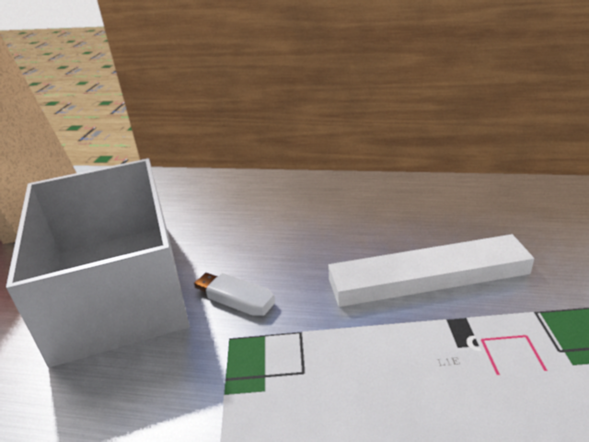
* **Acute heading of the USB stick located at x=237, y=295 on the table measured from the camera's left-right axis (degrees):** 31 deg
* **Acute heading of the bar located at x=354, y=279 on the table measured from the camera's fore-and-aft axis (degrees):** 83 deg
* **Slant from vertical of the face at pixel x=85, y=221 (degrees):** 0 deg
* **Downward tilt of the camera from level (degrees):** 34 deg
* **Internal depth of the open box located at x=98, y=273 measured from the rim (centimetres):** 5.5 cm
